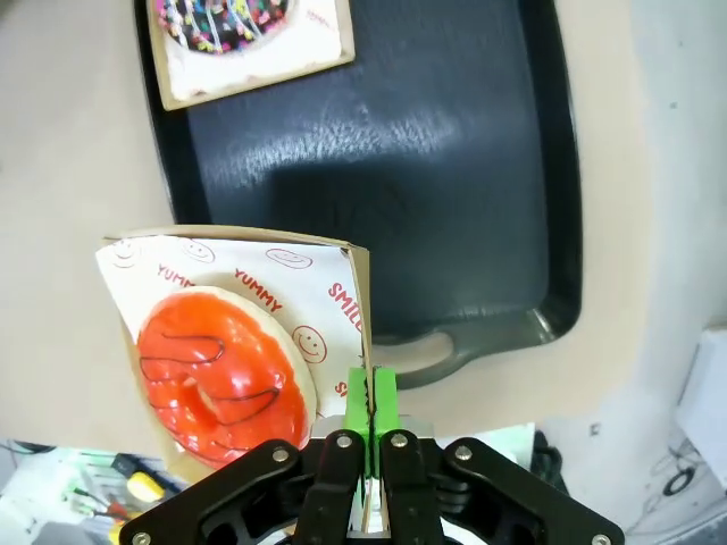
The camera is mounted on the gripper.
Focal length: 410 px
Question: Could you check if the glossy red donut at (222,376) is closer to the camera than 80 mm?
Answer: No

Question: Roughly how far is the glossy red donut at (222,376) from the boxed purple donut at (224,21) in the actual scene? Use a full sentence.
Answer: The actual distance between the glossy red donut at (222,376) and the boxed purple donut at (224,21) is close to 213 mm.

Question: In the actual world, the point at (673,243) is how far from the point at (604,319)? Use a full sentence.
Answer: A straight line from the point at (673,243) to the point at (604,319) would be 1239 mm long.

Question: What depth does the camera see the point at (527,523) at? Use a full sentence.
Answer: The point at (527,523) appears at a camera distance of 74 mm.

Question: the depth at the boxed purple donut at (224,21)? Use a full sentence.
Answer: Seen from the camera, the boxed purple donut at (224,21) lies at a depth of 213 mm.

